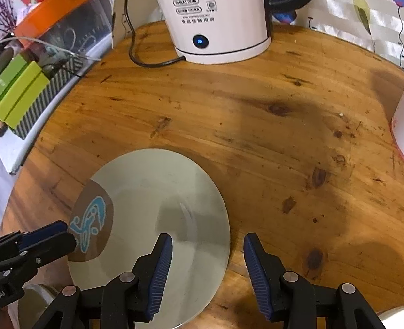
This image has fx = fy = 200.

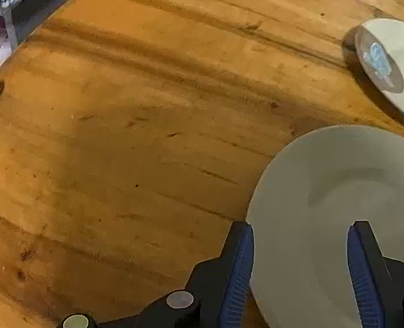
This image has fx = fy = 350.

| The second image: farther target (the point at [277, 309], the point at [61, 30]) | point at [61, 30] |
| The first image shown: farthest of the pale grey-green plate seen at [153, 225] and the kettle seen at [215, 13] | kettle |
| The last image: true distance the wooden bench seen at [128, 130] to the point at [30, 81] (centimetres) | 8.4 |
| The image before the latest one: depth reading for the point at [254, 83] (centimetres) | 20.9 |
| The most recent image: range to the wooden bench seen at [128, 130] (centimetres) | 20.6 |
